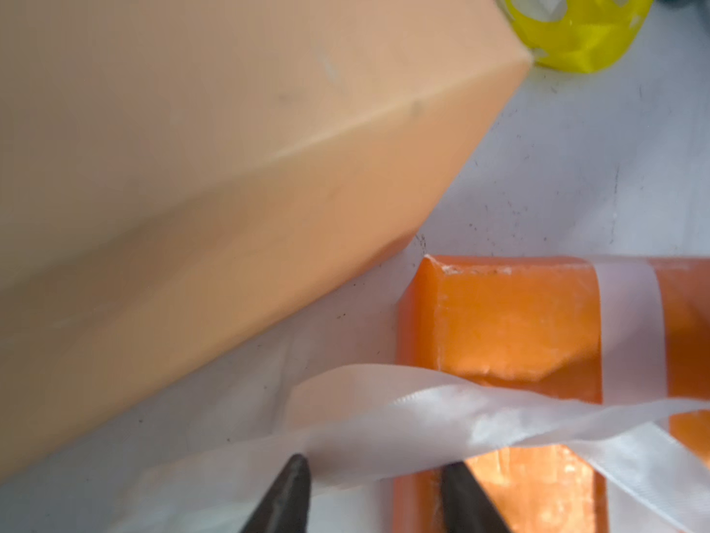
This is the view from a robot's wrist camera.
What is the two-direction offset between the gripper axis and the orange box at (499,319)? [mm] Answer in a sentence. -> You point straight at the orange box at (499,319) after moving 38 millimeters to the right and 33 millimeters up.
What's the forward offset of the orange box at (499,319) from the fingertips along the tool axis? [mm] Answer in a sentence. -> The gripper's remaining advance to be level with the orange box at (499,319) is 26 millimeters.
